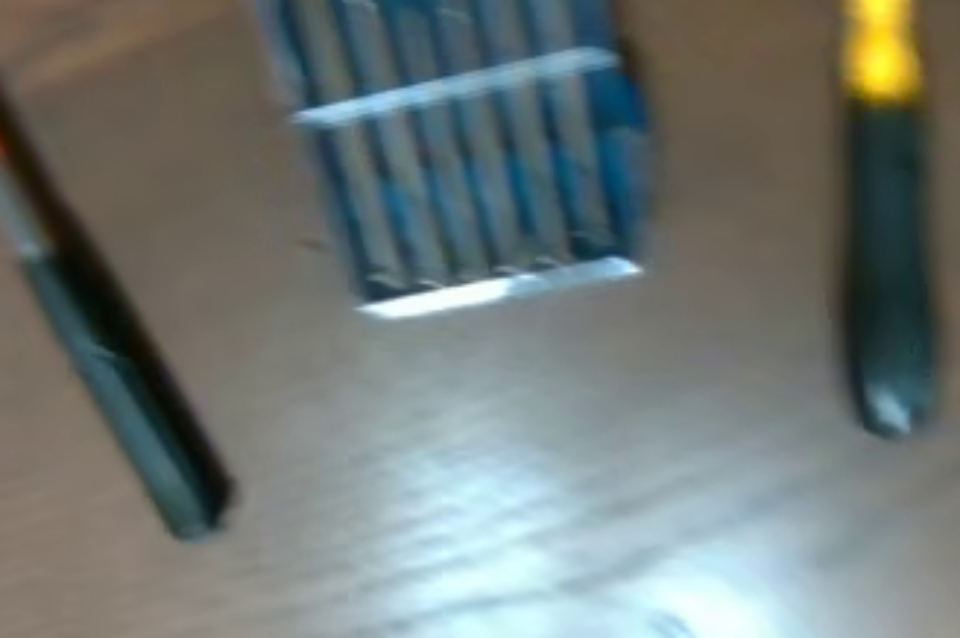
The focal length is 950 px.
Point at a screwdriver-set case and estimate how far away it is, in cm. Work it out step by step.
Location: (469, 118)
Edge pixels: (295, 109), (620, 48)
Span in the image = sqrt((620 - 295)**2 + (109 - 48)**2) = 331 px
Actual span ~ 7.2 cm
Distance = focal length * actual span / span in the image = 950 * 7.2 / 331 = 20.7 cm
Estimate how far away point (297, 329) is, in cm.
23.6
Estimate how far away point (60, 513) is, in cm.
26.2
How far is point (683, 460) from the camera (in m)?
0.244
